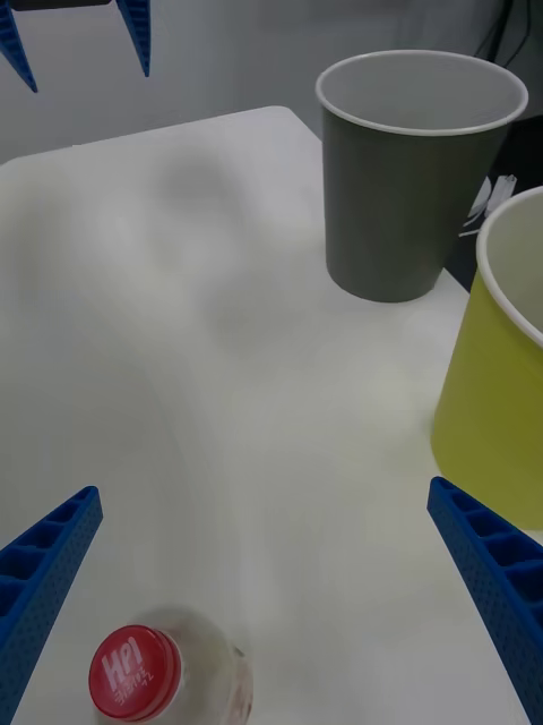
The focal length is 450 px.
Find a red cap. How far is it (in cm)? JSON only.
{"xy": [132, 673], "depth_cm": 16.4}
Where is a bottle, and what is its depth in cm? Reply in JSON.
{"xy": [166, 665], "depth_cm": 17.0}
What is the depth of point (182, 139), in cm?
90.1
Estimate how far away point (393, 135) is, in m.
0.40
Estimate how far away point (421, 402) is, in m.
0.48
